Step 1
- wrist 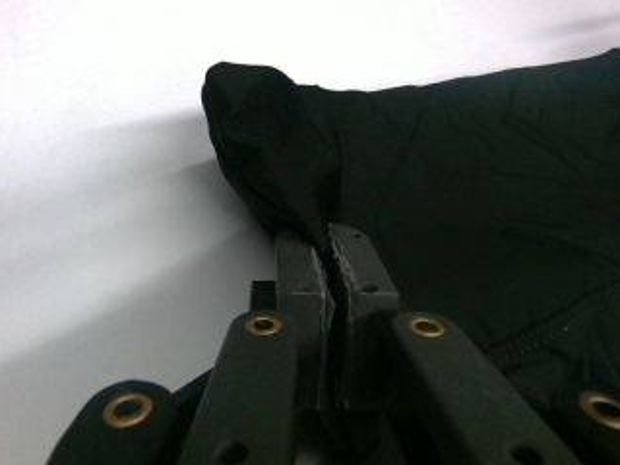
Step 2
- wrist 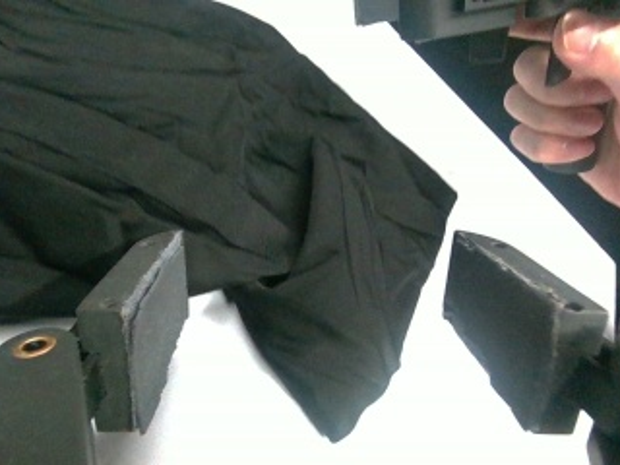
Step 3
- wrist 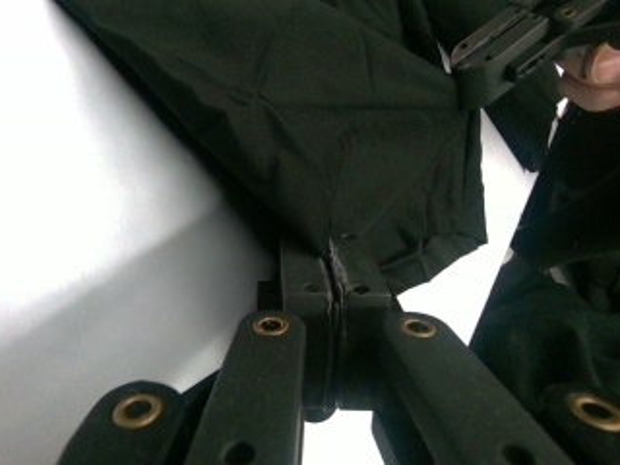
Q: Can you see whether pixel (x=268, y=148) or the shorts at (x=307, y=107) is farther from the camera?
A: Looks like the shorts at (x=307, y=107).
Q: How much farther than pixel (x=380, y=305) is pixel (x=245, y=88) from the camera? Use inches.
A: I'd say 1.9 in.
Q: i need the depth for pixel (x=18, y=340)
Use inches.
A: 3.4 in.
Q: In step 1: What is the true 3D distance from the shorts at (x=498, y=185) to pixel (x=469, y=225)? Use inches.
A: Roughly 1.3 in in a straight line.
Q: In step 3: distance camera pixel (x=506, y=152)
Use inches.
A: 11.1 in, roughly.
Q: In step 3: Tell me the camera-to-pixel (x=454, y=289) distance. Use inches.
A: The depth is 7.8 in.
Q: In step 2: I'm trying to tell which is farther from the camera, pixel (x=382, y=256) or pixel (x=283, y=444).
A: Pixel (x=382, y=256) is the farther one.
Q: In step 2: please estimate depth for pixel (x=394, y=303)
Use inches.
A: Estimated at 7.2 in.
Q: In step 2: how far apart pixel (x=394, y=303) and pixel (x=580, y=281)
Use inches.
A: Close to 7.7 in.
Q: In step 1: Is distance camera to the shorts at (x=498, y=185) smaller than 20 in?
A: yes
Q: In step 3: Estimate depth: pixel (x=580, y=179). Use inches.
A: 42.7 in or so.
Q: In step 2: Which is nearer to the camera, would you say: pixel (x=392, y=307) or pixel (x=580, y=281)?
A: Pixel (x=392, y=307) is closest.
